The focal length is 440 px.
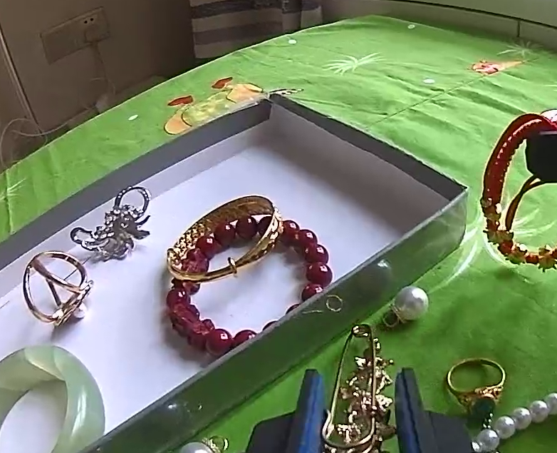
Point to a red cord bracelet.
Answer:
[532, 220]

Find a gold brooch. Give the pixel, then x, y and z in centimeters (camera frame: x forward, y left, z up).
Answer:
(358,427), at (11.8, -2.2, -5.9)

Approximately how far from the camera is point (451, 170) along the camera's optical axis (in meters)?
0.24

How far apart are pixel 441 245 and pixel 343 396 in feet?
0.28

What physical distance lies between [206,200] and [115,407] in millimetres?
137

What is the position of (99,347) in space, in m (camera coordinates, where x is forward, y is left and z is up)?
(0.193, 0.088, -0.054)

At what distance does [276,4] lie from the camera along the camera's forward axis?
2.845 ft

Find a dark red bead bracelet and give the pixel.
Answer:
(247, 270)

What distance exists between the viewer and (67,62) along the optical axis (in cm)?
99.7

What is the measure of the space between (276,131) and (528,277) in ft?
0.64

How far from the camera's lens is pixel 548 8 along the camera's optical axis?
38.7 centimetres

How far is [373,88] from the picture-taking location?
0.35 m

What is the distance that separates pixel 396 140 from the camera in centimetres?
28.2

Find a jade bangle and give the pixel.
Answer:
(34, 421)

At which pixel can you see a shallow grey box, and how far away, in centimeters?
(426, 249), 17.7 centimeters

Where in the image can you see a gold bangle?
(227, 235)

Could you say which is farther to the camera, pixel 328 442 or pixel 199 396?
pixel 199 396

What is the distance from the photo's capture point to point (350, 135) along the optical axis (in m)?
0.24

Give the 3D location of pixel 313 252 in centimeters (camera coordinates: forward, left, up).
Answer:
(19.6, -1.6, -1.2)

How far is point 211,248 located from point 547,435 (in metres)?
0.17

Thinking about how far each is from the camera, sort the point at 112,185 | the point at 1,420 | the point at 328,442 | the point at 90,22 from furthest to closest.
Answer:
1. the point at 90,22
2. the point at 112,185
3. the point at 1,420
4. the point at 328,442

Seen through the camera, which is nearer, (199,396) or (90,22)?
(199,396)

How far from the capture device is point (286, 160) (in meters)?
0.28
